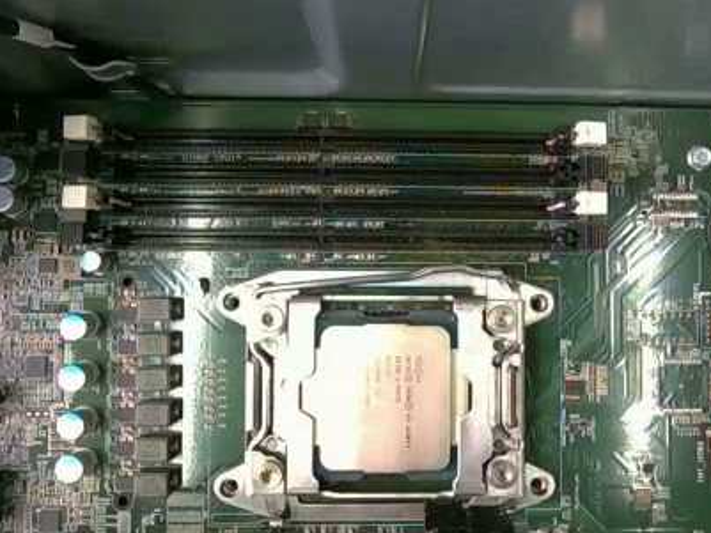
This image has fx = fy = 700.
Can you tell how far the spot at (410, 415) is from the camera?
Approximately 20.6 centimetres.
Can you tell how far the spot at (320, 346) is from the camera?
Approximately 21.1 centimetres.
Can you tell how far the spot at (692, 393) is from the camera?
Approximately 21.0 centimetres.
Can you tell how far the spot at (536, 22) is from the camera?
Approximately 16.0 centimetres.
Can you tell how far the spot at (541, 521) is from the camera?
Approximately 21.0 centimetres.
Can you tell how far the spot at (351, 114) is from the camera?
Approximately 22.0 centimetres.
